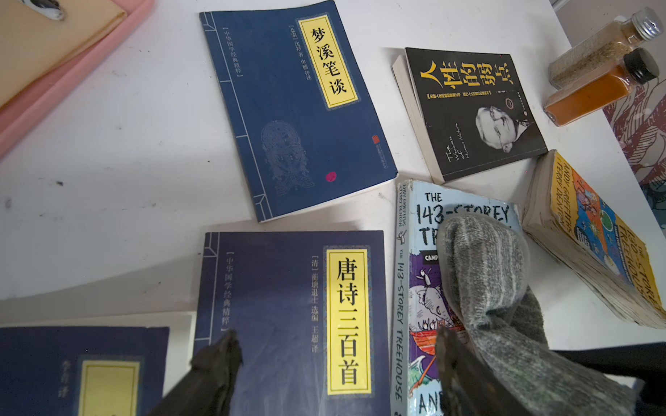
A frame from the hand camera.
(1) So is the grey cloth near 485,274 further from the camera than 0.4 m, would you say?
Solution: No.
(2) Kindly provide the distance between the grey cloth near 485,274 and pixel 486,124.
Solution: 0.194 m.
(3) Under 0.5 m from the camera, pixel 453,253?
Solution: Yes.
